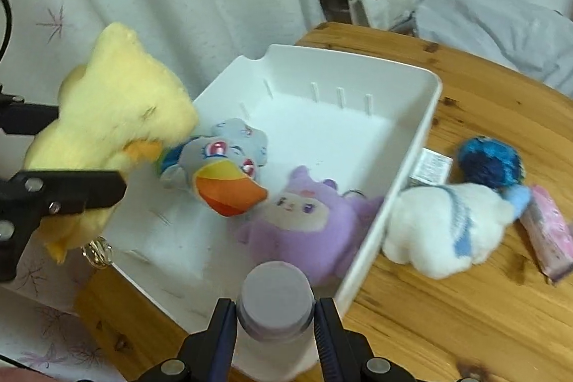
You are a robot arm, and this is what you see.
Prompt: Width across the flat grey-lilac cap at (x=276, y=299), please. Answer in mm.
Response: About 29 mm across.

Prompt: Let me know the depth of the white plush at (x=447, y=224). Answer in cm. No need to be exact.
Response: I'd estimate 20 cm.

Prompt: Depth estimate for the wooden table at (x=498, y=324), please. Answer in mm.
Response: The wooden table at (x=498, y=324) sits about 211 mm away.

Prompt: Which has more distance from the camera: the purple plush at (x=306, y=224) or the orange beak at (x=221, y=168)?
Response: The orange beak is the more distant one.

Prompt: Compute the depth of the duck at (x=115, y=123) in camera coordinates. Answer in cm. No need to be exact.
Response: About 12 cm.

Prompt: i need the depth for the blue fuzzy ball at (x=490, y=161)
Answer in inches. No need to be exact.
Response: Approximately 10 in.

